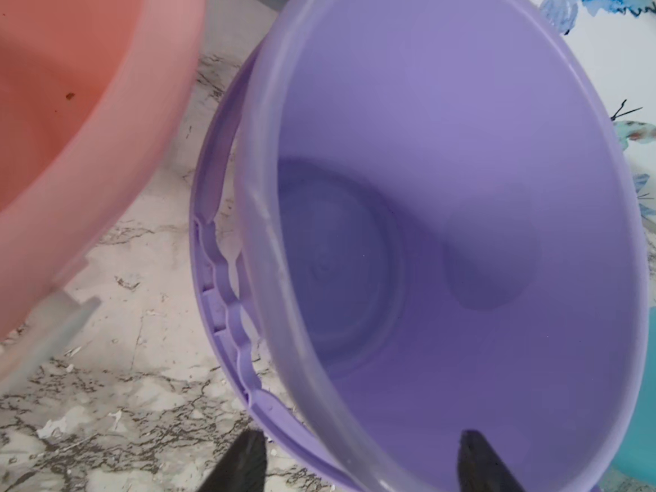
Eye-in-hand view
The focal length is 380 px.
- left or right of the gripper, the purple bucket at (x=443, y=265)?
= right
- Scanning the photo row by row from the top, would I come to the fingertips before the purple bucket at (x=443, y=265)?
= no
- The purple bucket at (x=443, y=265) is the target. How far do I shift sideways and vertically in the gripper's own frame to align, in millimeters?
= right 64, down 58
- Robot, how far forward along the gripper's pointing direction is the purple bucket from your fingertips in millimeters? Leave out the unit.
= 174
